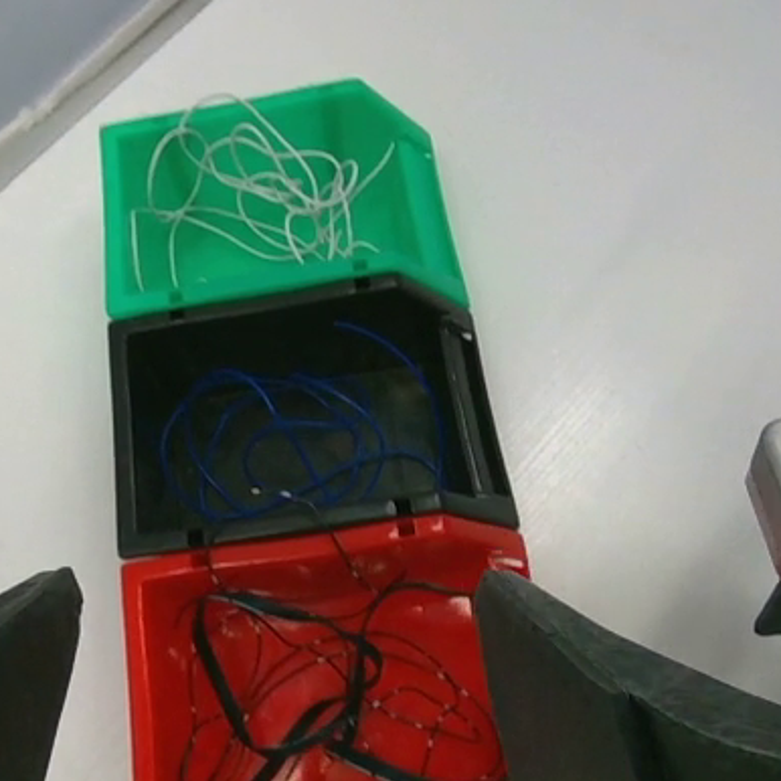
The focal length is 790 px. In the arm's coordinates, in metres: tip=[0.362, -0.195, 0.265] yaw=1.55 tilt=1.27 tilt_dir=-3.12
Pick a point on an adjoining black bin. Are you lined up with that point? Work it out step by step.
Adjoining black bin: pixel (367, 363)
Going straight down, the gripper lands at: (361, 720)
Offset right in the image: about 0.009 m
Offset up in the image: about 0.184 m
Image right, in the arm's axes = (cos(yaw), sin(yaw)) = (cos(1.55), sin(1.55)) = (0.021, 1.000)
Image up, in the arm's axes = (-sin(yaw), cos(yaw)) = (-1.000, 0.021)
Move = offset right * image right + offset up * image up = 0.009 * (0.021, 1.000) + 0.184 * (-1.000, 0.021) = (-0.184, 0.013) m
New position = tip + move = (0.362, -0.195) + (-0.184, 0.013) = (0.178, -0.182) m
Length of the move = sqrt((-0.184)^2 + 0.013^2) = 0.184 m
Lined up (within 0.02 m)? 0.184 >= 0.02, so no
